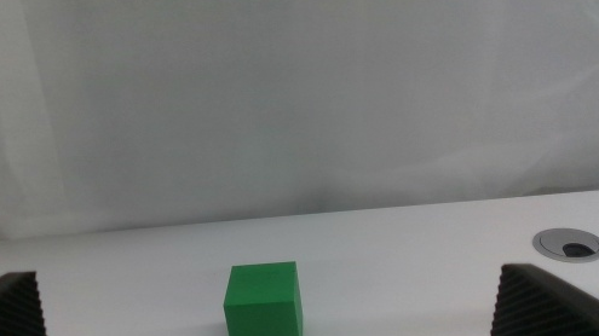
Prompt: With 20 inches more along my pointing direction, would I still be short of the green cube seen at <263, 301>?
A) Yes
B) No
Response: B

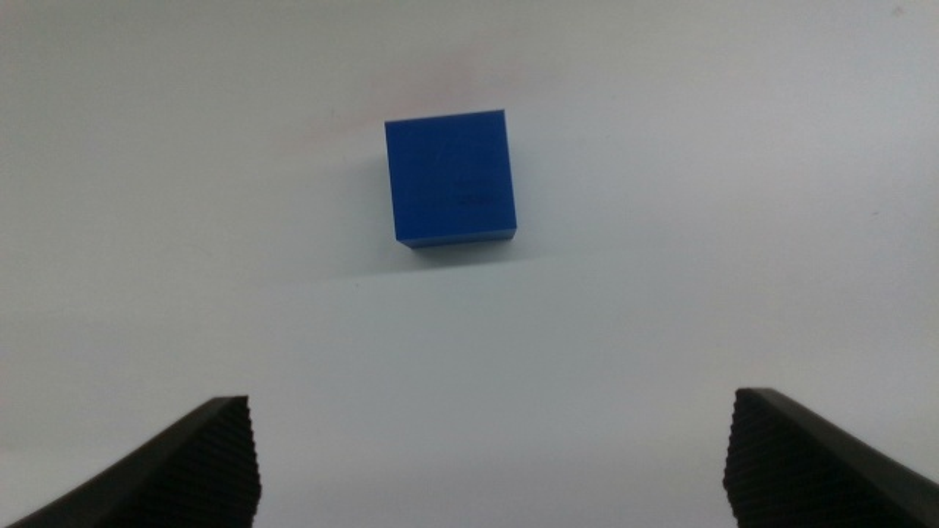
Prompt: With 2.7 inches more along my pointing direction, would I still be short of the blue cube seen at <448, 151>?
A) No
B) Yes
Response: B

